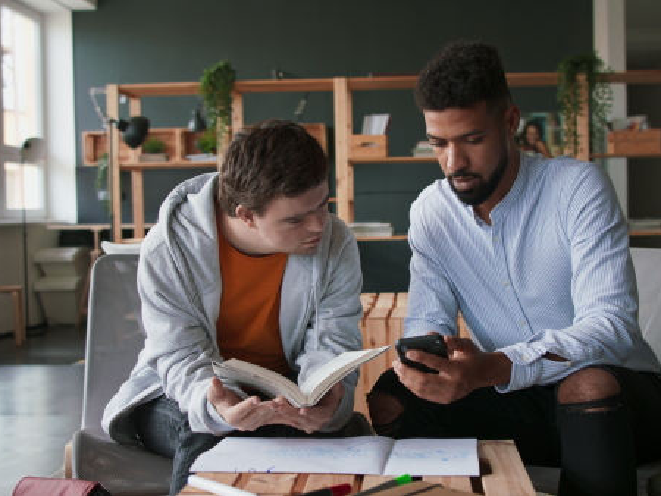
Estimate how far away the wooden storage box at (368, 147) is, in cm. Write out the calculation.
Edge pixels: (349, 147), (388, 147)
Actual size ≈ 25.1 cm
Size in pixels = 388 - 349 = 39 px
Focal length ≈ 780 px
Depth = focal length × actual size / size in pixels = 780 × 25.1 / 39 = 502.0 cm
